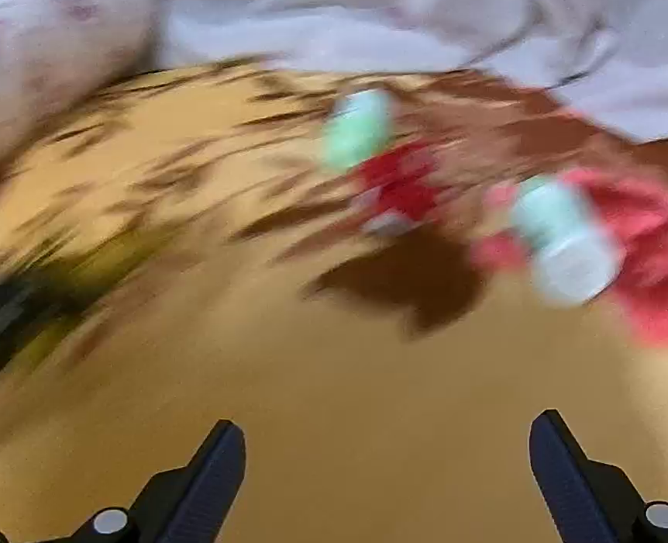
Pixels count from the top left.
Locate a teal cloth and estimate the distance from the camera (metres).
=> I can't tell, because I don't see any teal cloth.
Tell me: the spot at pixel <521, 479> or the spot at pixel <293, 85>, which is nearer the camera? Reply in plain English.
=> The spot at pixel <521, 479> is closer.
